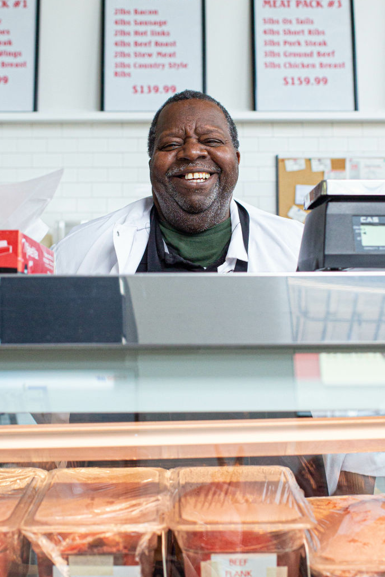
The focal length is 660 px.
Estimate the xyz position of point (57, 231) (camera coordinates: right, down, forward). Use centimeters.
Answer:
(-67, -29, 329)

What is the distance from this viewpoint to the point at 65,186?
3336 millimetres

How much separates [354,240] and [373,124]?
9.43 feet

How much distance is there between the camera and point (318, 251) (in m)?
0.72

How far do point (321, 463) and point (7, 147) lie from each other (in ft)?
9.31

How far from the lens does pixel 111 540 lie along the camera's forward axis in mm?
779

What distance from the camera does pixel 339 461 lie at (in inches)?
35.2

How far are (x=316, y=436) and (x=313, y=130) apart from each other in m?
2.78

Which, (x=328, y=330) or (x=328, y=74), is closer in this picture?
(x=328, y=330)

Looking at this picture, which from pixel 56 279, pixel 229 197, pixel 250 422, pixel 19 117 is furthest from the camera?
pixel 19 117

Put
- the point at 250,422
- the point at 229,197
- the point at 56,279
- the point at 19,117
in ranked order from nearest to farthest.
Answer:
the point at 56,279 → the point at 250,422 → the point at 229,197 → the point at 19,117

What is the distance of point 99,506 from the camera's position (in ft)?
2.67

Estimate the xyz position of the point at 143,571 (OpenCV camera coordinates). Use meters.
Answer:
(-0.06, 0.33, 0.78)

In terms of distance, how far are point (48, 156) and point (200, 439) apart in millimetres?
2782

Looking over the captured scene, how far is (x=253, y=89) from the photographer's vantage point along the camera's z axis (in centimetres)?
335

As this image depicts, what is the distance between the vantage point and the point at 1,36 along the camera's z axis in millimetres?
3318

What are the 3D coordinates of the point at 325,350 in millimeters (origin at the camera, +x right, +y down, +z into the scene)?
(138, 64, 692)

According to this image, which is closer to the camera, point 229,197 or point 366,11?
point 229,197

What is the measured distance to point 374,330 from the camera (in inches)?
26.0

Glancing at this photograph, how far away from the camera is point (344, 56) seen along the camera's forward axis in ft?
11.0

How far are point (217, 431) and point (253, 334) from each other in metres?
0.17

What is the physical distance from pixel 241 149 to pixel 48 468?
2.64 meters

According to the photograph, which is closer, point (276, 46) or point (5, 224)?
point (5, 224)
